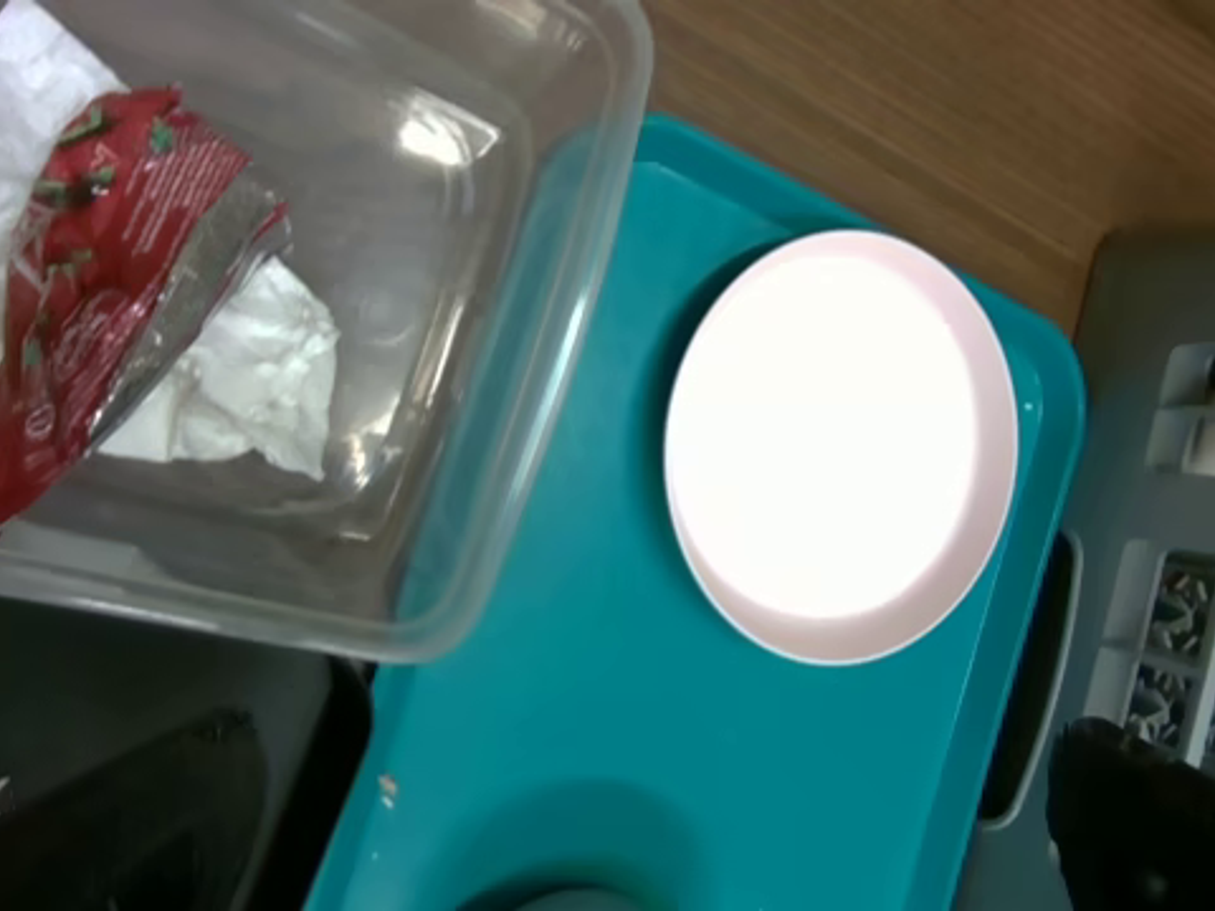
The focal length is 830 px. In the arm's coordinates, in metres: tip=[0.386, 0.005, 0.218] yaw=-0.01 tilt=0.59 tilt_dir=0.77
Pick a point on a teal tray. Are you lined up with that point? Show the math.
Teal tray: at (616, 755)
Where the gripper would land: (445, 562)
Error right in the image ≈ 0.088 m
Error up in the image ≈ -0.104 m
Image right, in the arm's axes = (cos(yaw), sin(yaw)) = (cos(-0.01), sin(-0.01)) = (1.000, -0.010)
Image up, in the arm's axes = (-sin(yaw), cos(yaw)) = (0.010, 1.000)
Move = error right × image right + error up × image up = 0.088 × (1.000, -0.010) + (-0.104) × (0.010, 1.000) = (0.087, -0.105) m
Target = tip + move = (0.386, 0.005) + (0.087, -0.105) = (0.473, -0.100) m
Length of the move = √(0.087² + (-0.105)²) = 0.136 m
Lined up (within 0.02 m)? 0.136 ≥ 0.02, so no
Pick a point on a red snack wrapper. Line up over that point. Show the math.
Red snack wrapper: at (148, 226)
Where the gripper would land: (445, 562)
Error right in the image ≈ -0.069 m
Error up in the image ≈ 0.086 m
Image right, in the arm's axes = (cos(yaw), sin(yaw)) = (cos(-0.01), sin(-0.01)) = (1.000, -0.010)
Image up, in the arm's axes = (-sin(yaw), cos(yaw)) = (0.010, 1.000)
Move = error right × image right + error up × image up = -0.069 × (1.000, -0.010) + 0.086 × (0.010, 1.000) = (-0.068, 0.087) m
Target = tip + move = (0.386, 0.005) + (-0.068, 0.087) = (0.318, 0.092) m
Length of the move = √((-0.068)² + 0.087²) = 0.110 m
Lined up before the move (within 0.02 m)? 0.110 ≥ 0.02, so no
